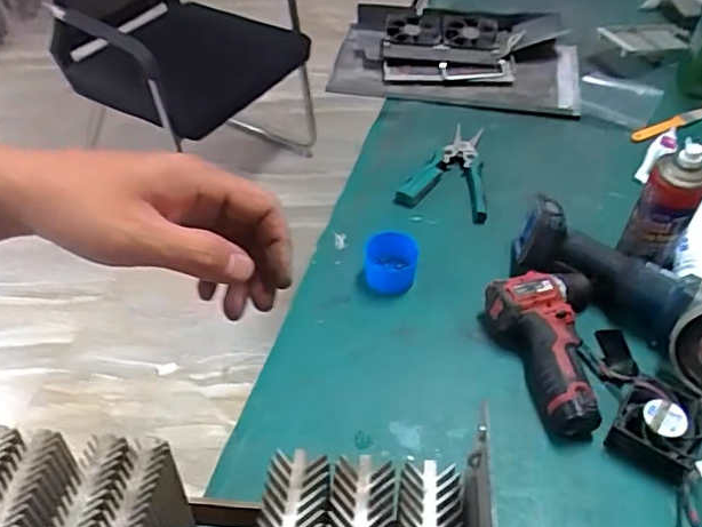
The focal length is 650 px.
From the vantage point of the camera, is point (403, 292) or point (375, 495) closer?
point (375, 495)

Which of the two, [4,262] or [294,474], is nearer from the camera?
[294,474]

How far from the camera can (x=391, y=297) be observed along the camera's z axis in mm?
828

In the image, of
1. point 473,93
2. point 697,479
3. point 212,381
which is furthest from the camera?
point 212,381

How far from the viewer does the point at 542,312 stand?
2.422 feet

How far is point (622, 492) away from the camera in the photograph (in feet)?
2.094

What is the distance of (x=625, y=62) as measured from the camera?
1187mm

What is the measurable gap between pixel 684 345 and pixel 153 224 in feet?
2.058

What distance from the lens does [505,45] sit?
117.0 centimetres

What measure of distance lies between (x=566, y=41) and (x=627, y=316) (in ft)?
2.105

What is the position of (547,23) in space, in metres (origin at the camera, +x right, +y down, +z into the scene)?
(0.369, -0.451, 1.218)

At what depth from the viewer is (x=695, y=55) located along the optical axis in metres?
1.131

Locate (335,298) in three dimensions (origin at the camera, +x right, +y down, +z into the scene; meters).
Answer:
(-0.019, 0.044, 0.817)

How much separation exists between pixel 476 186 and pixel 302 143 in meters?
1.436

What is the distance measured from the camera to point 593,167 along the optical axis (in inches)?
42.72

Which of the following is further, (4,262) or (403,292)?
(4,262)

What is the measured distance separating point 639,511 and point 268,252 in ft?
1.639

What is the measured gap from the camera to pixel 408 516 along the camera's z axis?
0.824 feet

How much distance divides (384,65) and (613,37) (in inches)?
16.59

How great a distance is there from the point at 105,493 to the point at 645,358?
0.667 meters

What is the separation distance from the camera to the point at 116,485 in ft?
0.852

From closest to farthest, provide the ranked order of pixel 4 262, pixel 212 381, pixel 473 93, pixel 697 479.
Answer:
pixel 697 479 < pixel 473 93 < pixel 212 381 < pixel 4 262

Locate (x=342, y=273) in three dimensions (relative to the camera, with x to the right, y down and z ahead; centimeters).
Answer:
(-1.1, 1.4, 85.4)
